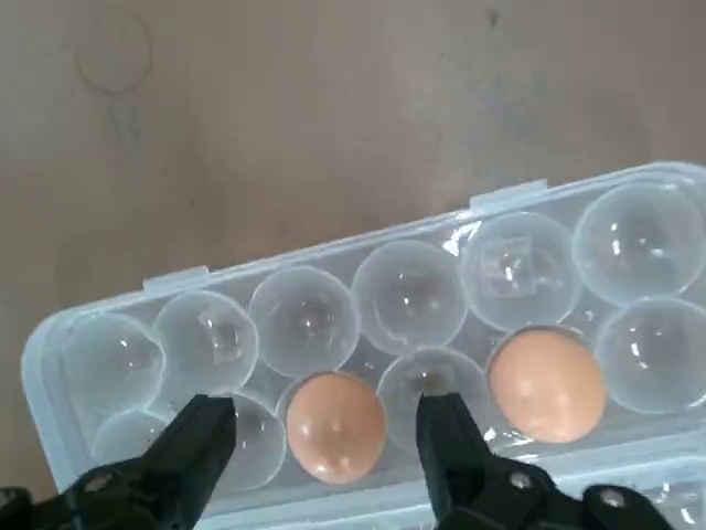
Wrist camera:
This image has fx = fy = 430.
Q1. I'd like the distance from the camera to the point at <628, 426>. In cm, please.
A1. 17.7 centimeters

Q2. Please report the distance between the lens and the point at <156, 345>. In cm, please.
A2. 20.2 centimeters

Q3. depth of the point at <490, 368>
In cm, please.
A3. 18.2 centimeters

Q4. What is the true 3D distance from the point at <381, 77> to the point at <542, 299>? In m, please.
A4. 0.126 meters

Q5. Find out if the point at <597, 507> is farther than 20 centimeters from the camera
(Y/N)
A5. N

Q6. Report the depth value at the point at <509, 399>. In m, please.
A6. 0.169 meters

